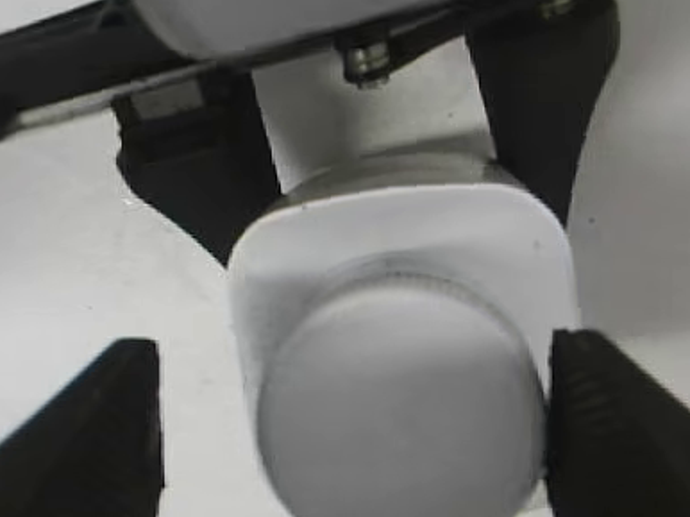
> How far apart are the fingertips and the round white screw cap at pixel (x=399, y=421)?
7 mm
